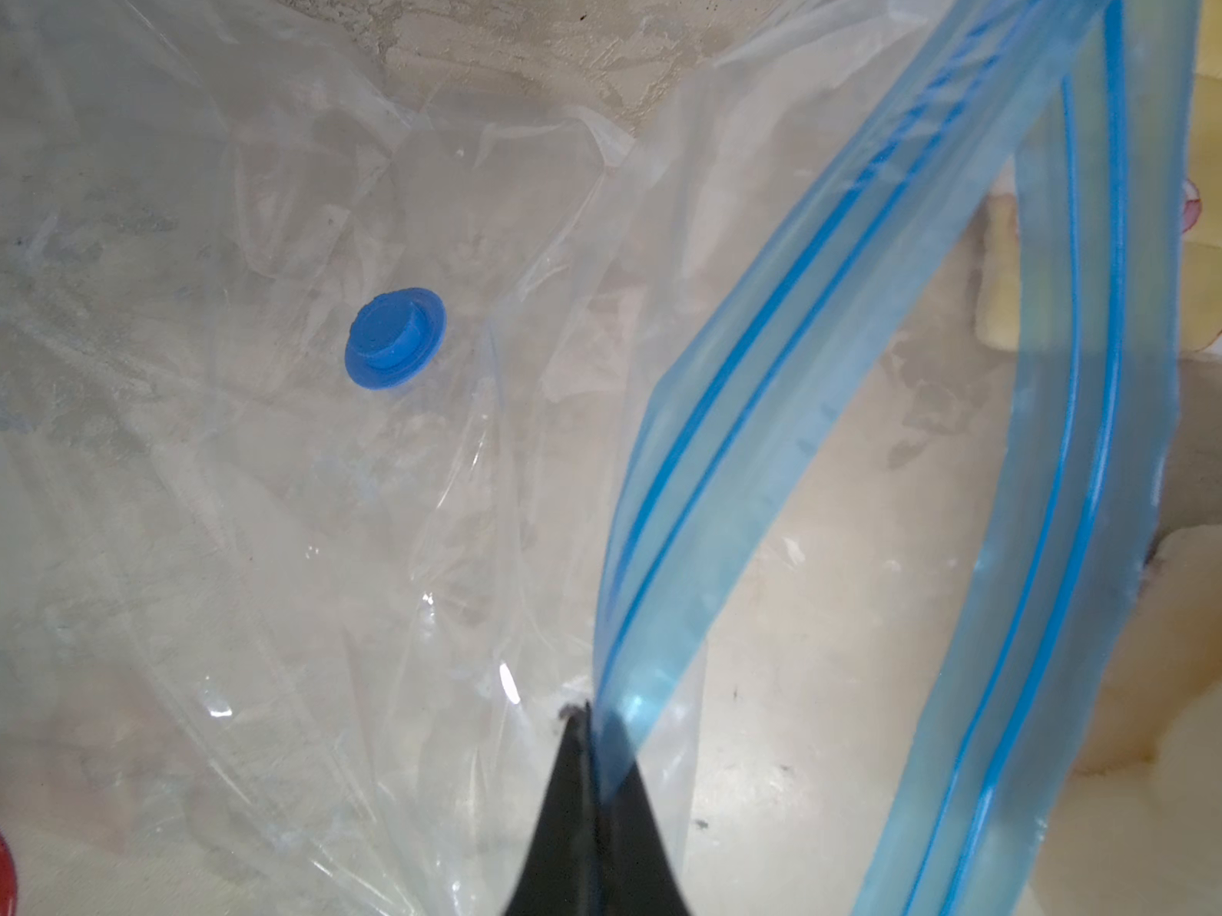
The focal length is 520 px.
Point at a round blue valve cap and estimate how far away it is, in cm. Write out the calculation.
Pixel: (399, 325)
Opposite edges: (349, 338), (442, 338)
Apparent size = 442 - 349 = 93 px
True size: about 4.6 cm
Depth = focal length * true size / apparent size = 520 * 4.6 / 93 = 25.7 cm
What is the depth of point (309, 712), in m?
0.247
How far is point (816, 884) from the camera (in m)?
0.281
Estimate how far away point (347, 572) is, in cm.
25.6
